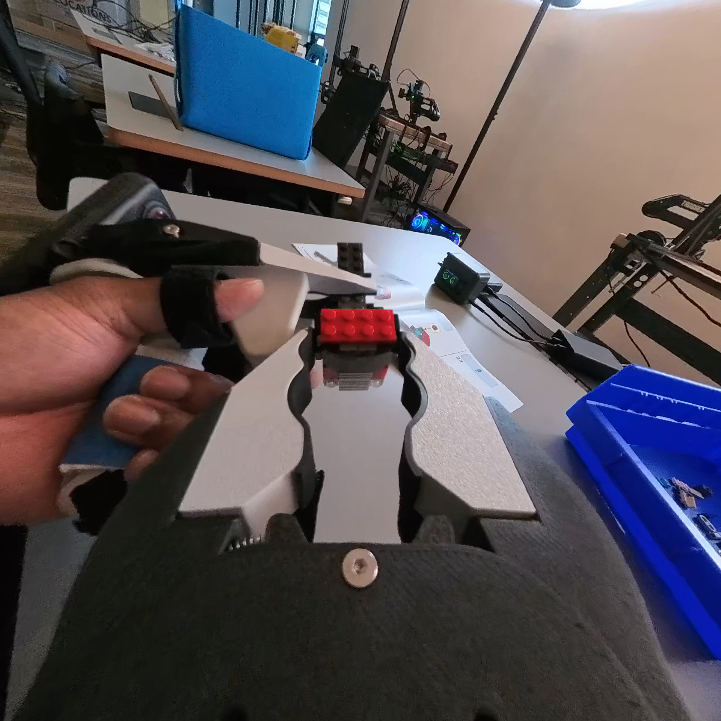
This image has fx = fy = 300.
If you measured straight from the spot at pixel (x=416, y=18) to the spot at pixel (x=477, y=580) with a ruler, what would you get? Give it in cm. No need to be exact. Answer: 484
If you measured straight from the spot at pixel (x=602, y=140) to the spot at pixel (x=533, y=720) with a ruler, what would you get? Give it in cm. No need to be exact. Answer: 311
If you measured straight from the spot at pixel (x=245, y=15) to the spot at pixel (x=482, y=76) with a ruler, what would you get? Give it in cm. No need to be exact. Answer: 481
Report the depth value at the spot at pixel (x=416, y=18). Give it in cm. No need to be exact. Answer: 319
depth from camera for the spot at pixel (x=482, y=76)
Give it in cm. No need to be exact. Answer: 273
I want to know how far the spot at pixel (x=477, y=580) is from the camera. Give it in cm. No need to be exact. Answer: 5
